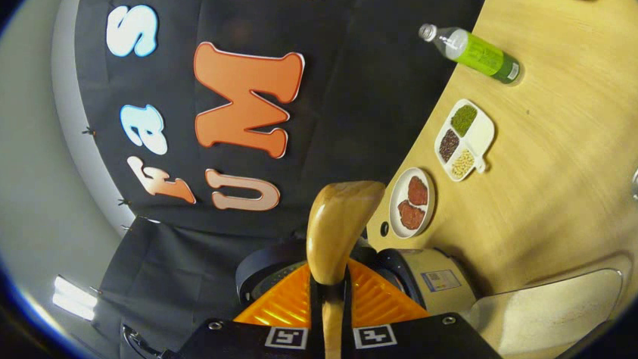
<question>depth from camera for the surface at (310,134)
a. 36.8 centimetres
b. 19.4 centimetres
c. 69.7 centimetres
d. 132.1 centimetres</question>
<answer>c.</answer>
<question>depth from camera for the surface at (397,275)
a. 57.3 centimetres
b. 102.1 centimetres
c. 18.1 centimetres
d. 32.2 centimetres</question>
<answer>d.</answer>
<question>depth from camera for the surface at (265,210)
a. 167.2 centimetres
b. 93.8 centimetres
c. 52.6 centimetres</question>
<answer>b.</answer>
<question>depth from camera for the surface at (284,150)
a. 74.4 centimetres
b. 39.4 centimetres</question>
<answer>a.</answer>
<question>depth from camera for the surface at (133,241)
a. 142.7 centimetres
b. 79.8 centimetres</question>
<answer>b.</answer>
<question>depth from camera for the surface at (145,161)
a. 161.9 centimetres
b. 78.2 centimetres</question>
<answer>b.</answer>
